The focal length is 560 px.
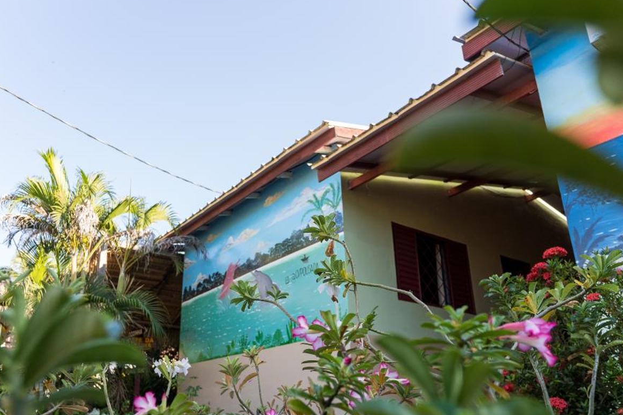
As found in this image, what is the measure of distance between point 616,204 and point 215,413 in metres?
2.77

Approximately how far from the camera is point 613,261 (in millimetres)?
2346

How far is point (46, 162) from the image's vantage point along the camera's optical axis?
7.78 metres

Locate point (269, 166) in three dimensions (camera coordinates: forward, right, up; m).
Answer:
(6.69, -0.52, 0.48)

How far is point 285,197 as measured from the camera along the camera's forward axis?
6.90 meters

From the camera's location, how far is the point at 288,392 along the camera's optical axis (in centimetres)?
138

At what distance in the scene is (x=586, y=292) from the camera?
9.74 ft

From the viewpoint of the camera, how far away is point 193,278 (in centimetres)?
834

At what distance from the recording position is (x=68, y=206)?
7714mm

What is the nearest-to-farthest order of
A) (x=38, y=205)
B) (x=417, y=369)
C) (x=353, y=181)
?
(x=417, y=369), (x=353, y=181), (x=38, y=205)

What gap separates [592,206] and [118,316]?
217 inches

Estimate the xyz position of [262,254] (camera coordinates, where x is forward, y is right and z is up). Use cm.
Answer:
(699, -63, -59)

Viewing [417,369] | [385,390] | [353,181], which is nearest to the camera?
[417,369]

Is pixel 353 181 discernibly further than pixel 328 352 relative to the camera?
Yes

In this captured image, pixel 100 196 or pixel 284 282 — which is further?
pixel 100 196

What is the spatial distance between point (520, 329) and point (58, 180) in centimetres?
780

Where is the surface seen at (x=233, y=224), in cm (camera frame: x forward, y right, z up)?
(773, -109, -24)

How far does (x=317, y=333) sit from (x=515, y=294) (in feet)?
5.81

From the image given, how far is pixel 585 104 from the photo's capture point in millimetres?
4274

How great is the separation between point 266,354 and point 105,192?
11.8ft

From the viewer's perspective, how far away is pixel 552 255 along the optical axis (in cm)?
357

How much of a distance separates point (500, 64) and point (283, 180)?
310 centimetres

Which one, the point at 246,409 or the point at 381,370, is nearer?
the point at 381,370
